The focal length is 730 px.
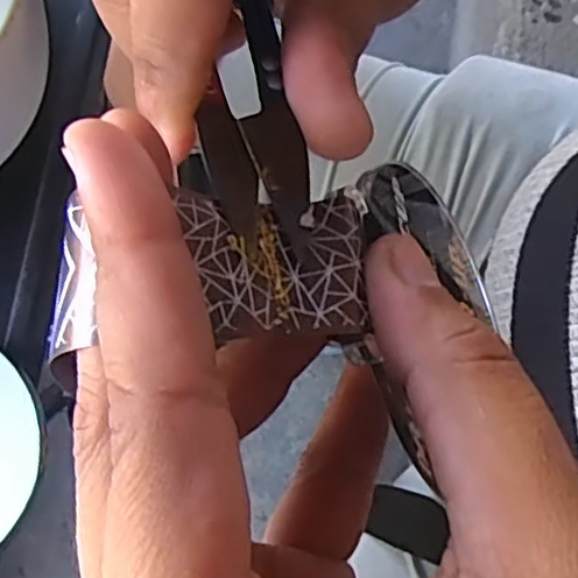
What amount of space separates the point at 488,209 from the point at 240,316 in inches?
14.09

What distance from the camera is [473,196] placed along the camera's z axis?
45.1 cm

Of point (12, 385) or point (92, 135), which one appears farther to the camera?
point (12, 385)

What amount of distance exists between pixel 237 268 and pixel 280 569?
0.05 meters

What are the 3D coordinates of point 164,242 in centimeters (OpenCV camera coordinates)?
(-1.7, -0.6, 9.8)

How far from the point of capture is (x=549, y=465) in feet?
0.34

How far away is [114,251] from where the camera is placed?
97 millimetres

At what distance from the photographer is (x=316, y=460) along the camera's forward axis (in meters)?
0.14

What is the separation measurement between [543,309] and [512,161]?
0.18m

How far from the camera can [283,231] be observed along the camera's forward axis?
0.12 m

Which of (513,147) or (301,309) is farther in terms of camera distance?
(513,147)

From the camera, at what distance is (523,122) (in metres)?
0.45

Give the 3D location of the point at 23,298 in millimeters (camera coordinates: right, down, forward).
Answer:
(-84, 3, 226)

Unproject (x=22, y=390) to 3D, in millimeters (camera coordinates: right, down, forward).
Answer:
(-81, 31, 217)

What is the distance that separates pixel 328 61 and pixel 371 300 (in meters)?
0.04

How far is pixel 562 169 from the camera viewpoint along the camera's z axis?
1.057 ft

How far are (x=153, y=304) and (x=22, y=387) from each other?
0.14 m

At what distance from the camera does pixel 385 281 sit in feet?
0.40

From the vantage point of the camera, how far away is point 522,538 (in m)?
0.10

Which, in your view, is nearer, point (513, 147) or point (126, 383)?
point (126, 383)

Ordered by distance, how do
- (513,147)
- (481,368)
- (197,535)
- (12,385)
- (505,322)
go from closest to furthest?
(197,535), (481,368), (12,385), (505,322), (513,147)

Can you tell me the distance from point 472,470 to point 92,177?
0.219ft

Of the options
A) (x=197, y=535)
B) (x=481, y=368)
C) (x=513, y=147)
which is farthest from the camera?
(x=513, y=147)
